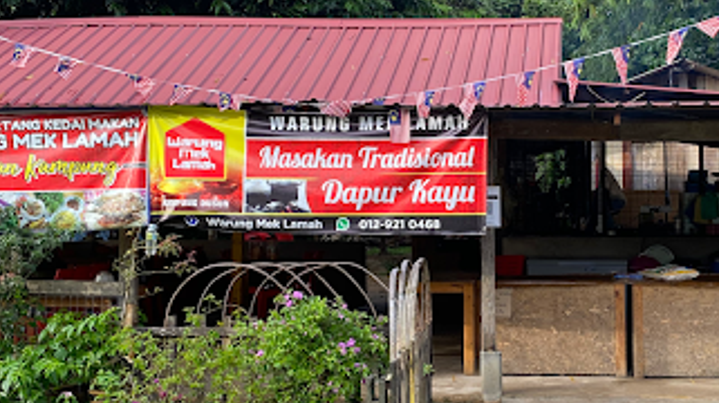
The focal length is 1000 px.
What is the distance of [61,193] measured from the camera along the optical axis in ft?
30.0

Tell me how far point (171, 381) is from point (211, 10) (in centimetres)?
996

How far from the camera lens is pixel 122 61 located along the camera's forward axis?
34.9ft

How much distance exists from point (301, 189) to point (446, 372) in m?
2.74

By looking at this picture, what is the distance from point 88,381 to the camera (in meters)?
8.22

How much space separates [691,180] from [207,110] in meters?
7.74

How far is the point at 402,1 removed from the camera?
17.6 meters

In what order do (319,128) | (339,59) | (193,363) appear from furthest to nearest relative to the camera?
1. (339,59)
2. (319,128)
3. (193,363)

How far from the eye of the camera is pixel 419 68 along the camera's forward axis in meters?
10.1

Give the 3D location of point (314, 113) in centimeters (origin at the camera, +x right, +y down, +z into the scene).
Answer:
(-38, -78, 889)

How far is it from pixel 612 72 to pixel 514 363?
12457 millimetres

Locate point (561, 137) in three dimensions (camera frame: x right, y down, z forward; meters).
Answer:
(1.88, -0.60, 9.22)

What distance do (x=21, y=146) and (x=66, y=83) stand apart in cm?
92

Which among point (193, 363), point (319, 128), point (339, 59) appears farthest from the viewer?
point (339, 59)

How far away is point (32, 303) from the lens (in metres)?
8.75

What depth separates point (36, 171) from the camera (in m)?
9.20

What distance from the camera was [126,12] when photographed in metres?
16.2

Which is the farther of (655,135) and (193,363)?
(655,135)

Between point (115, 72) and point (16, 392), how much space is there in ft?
10.5

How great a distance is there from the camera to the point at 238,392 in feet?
23.8

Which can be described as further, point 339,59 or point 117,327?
point 339,59

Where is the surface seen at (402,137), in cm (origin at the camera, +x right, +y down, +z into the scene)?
(38, -56, 878)
